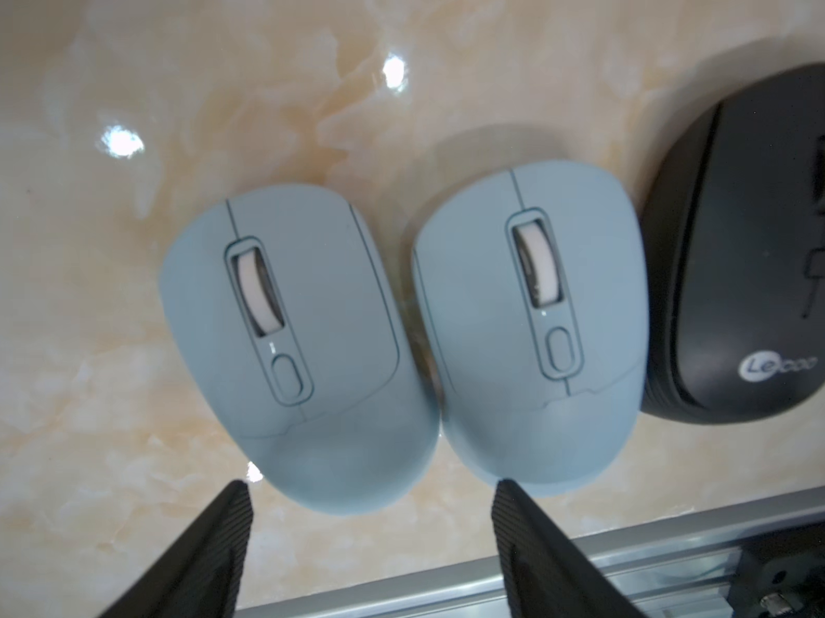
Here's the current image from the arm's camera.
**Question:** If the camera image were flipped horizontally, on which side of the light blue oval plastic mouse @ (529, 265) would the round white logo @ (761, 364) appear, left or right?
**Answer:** Left.

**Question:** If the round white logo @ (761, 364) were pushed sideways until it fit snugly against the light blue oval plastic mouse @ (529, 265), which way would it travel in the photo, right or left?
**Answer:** Left.

